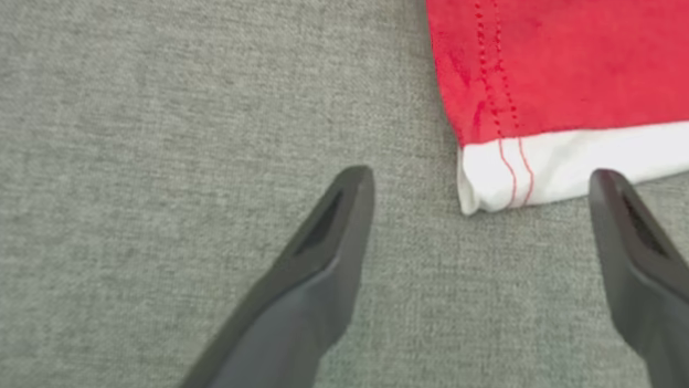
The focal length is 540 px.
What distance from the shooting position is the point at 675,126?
0.132 m

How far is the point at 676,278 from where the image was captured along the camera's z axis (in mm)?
69

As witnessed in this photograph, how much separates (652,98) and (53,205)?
0.478 ft

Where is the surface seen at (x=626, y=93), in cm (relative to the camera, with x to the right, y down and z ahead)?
(7.6, -2.7, 13.3)

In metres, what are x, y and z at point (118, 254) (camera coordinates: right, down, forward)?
(-0.046, 0.012, 0.125)

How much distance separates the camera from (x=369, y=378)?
0.122 m

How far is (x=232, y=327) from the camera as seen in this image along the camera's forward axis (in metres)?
0.078

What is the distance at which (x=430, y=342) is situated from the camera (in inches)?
4.86

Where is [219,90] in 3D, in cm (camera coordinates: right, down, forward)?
(-2.8, -2.5, 13.3)

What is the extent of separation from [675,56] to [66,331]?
163 millimetres

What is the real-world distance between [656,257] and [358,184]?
53 mm

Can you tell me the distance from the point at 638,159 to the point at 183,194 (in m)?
0.110

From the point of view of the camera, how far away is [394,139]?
132mm

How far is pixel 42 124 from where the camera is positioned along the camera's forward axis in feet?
0.425

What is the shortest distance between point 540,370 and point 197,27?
11.6cm

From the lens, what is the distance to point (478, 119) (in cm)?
12.4

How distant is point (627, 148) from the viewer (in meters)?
0.129
